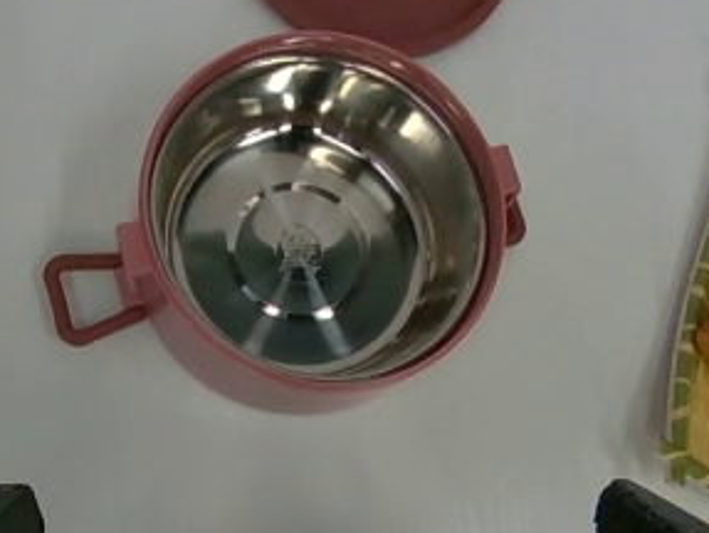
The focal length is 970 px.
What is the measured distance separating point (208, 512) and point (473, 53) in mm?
255

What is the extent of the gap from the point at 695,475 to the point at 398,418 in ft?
0.440

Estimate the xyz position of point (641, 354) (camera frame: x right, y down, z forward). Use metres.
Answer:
(0.136, 0.042, 0.464)

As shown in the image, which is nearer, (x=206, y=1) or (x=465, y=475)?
(x=465, y=475)

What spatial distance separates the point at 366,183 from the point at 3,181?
15.7cm

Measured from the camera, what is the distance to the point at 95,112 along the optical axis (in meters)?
0.430

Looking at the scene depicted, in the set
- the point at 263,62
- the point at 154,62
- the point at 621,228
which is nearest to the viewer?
the point at 263,62

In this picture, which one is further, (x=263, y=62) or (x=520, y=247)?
(x=520, y=247)

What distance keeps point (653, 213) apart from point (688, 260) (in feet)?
0.094

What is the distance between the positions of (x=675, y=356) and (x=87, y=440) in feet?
0.882

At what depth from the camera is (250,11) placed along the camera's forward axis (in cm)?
46.3

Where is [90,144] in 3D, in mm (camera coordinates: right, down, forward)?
(-116, -53, 426)

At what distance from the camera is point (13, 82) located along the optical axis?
425mm

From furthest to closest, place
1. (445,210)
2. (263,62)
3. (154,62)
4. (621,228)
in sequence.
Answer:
(621,228)
(154,62)
(445,210)
(263,62)

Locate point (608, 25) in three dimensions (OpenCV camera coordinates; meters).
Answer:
(0.128, -0.120, 0.512)

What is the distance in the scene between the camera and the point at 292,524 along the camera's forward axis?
40.0cm

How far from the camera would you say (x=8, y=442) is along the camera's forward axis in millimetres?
380

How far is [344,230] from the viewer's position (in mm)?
436

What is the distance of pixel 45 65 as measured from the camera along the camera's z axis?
431 millimetres

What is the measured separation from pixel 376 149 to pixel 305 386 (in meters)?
0.124

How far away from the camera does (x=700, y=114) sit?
51.1cm

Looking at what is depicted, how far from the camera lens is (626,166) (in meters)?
0.491
